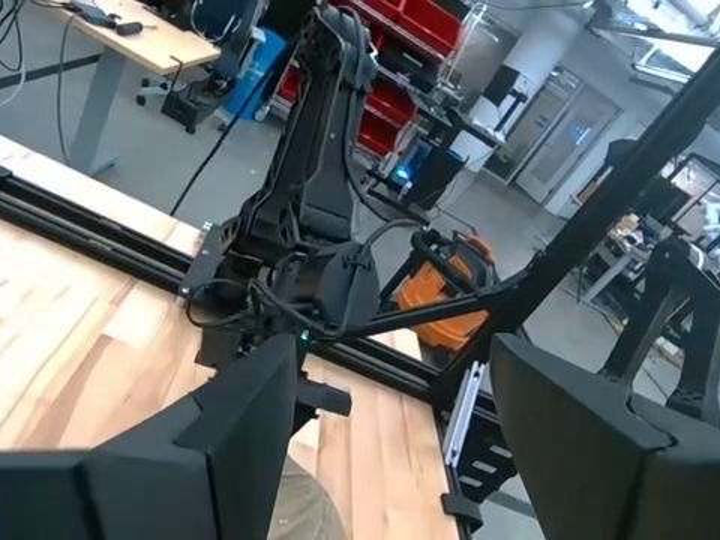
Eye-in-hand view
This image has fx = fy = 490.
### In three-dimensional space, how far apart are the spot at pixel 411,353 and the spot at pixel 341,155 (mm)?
456

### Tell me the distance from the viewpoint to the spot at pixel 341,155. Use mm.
513

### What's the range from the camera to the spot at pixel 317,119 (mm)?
536

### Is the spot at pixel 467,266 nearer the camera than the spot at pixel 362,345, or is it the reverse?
spot at pixel 362,345

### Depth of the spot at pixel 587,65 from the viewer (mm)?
4874

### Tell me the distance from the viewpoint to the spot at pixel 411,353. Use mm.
864

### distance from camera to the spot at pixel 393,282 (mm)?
2930

